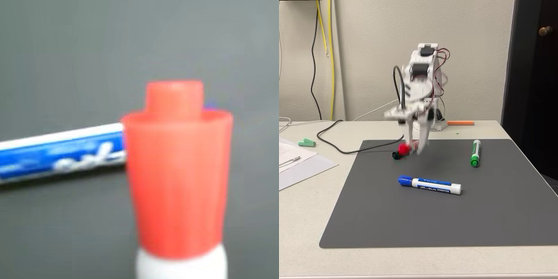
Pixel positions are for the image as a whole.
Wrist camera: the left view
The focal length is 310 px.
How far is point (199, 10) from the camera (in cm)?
13.3
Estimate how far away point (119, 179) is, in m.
0.142
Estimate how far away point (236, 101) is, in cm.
13.4
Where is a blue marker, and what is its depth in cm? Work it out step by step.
Position in the image: (35, 157)
Opposite edges: (32, 136), (38, 178)
Size in pixels = √((38 - 32)² + (178 - 136)²) = 42 px
Actual size ≈ 1.8 cm
Depth = focal length · actual size / size in pixels = 310 · 1.8 / 42 = 13.3 cm
